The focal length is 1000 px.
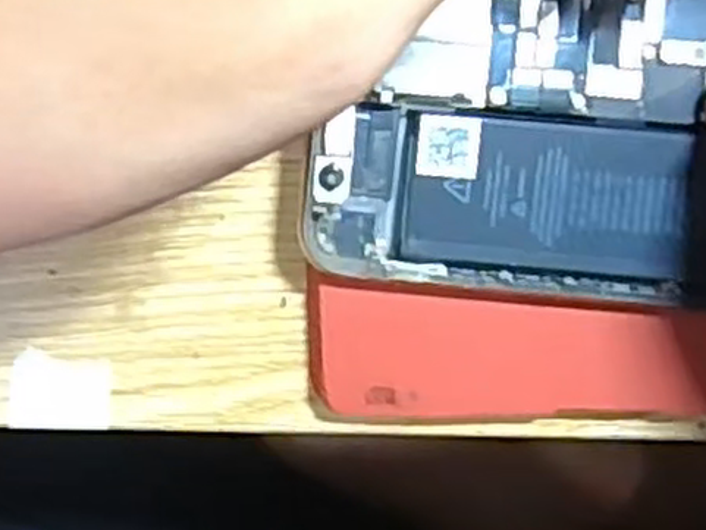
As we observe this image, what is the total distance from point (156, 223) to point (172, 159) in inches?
3.83

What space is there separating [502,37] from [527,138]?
0.072 feet

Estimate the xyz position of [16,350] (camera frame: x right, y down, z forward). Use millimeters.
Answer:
(-78, 20, 224)

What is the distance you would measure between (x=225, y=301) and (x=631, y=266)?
0.086 metres

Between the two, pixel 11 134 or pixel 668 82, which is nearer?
pixel 11 134

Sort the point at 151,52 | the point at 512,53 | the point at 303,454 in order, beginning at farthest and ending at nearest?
the point at 303,454
the point at 512,53
the point at 151,52

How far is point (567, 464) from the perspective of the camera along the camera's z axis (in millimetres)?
487

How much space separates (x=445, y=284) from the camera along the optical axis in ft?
0.737

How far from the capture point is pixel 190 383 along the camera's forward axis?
232 mm

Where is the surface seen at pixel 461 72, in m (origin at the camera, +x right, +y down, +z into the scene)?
(0.021, -0.041, 0.218)

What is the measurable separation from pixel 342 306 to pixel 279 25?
0.111m

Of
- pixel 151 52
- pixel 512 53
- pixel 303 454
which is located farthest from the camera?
pixel 303 454

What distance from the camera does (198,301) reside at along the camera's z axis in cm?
23.0

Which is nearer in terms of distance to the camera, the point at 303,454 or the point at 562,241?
the point at 562,241

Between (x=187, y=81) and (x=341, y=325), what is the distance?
11.4cm

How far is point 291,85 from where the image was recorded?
0.426ft

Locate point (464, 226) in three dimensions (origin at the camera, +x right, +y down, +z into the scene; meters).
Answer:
(0.022, -0.009, 0.223)

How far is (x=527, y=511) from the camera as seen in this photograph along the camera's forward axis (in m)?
0.490

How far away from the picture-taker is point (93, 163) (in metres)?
0.124

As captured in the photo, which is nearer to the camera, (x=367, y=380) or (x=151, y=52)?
(x=151, y=52)

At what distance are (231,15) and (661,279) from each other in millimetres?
139

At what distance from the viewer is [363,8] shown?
5.16 inches

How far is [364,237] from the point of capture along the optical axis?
0.224m
